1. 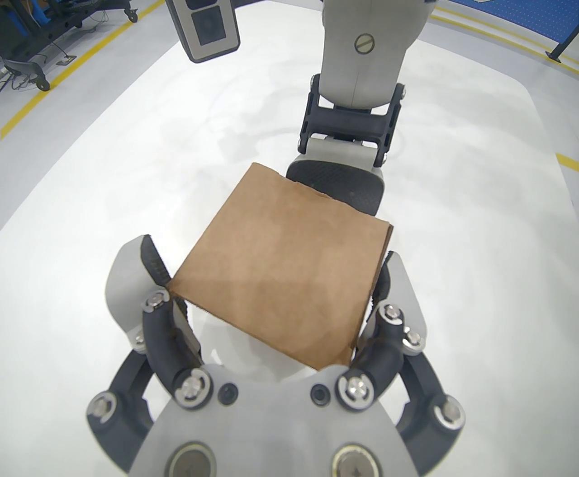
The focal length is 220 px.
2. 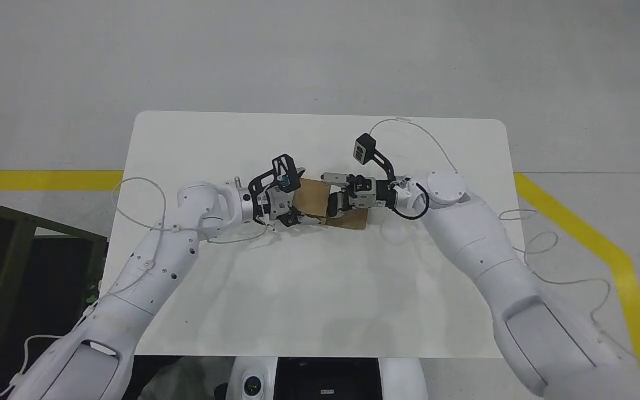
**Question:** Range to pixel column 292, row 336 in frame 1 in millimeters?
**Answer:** 86 mm

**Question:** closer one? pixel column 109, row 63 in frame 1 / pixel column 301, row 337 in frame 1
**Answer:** pixel column 301, row 337 in frame 1

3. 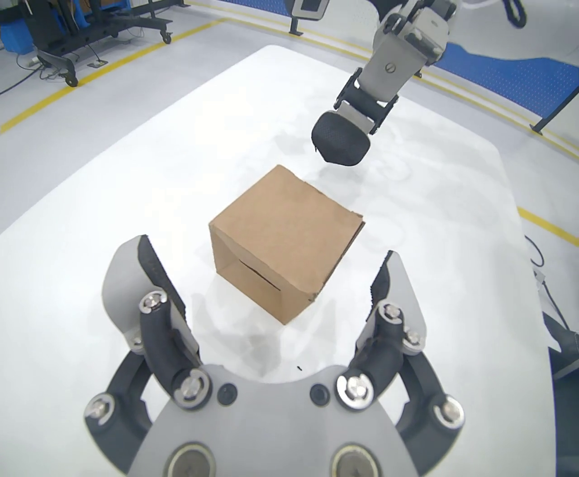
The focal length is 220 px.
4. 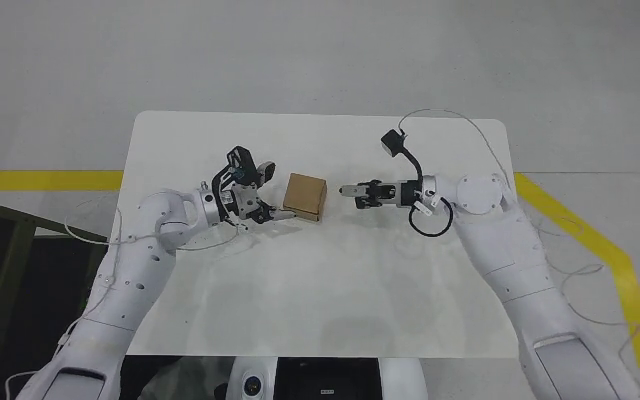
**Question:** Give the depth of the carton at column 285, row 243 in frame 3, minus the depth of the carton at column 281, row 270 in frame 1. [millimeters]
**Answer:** 44 mm

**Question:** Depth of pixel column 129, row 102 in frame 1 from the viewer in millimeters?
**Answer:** 250 mm

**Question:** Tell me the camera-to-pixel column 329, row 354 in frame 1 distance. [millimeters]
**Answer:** 87 mm

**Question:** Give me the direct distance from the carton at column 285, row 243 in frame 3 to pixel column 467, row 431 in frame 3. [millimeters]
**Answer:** 235 mm

